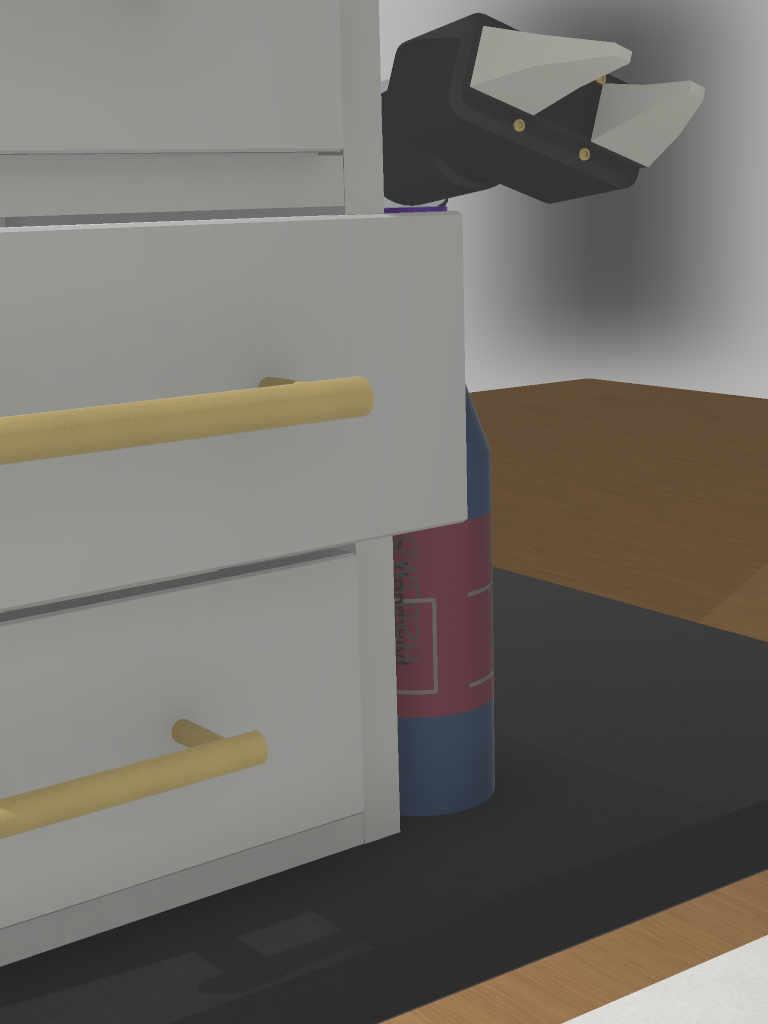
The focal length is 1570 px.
The surface at column 680, row 461 is at a depth of 486 centimeters.
In this image, the depth of the surface at column 207, row 888 is roughly 54 centimeters.
In this photo, of the surface at column 745, row 501 and the surface at column 231, row 817, the one closer to the camera is the surface at column 231, row 817.
Measured from the camera, the surface at column 212, row 695 is 52 centimeters away.
Relative to the surface at column 54, row 848, the surface at column 759, row 515 is further back by 355 centimeters.
The vector from the surface at column 207, row 888 to the surface at column 54, row 848 has a length of 7 centimeters.
